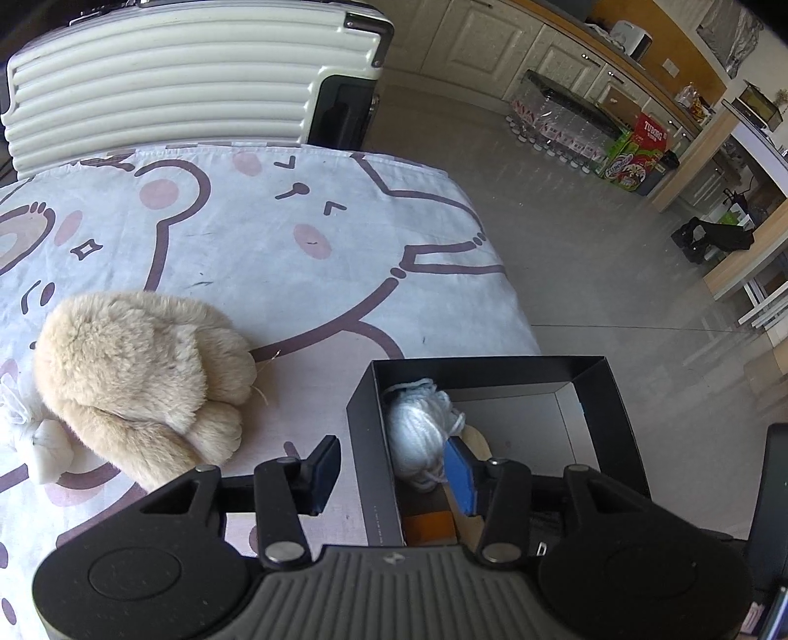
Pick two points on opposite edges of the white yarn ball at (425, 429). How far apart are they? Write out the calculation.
Physical size ≈ 6.5 cm
Edge pixels: (418, 381), (435, 486)
Size in the image = √((435 − 418)² + (486 − 381)²) = 106 px
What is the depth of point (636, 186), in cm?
125.4
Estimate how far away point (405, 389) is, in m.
0.223
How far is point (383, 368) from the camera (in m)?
0.203
